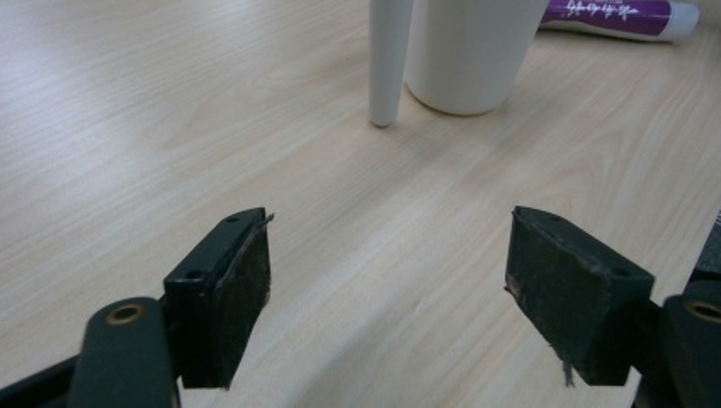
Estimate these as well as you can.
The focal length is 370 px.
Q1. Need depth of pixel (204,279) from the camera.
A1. Pixel (204,279) sits about 0.065 m away.

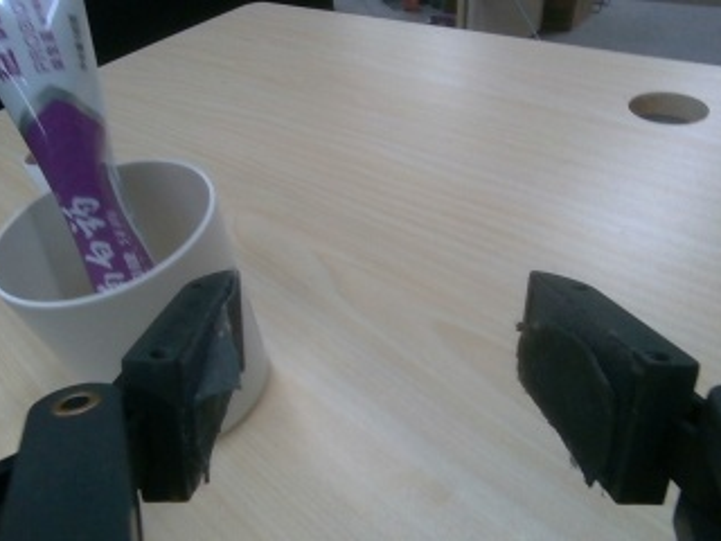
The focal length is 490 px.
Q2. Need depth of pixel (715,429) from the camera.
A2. Pixel (715,429) sits about 0.063 m away.

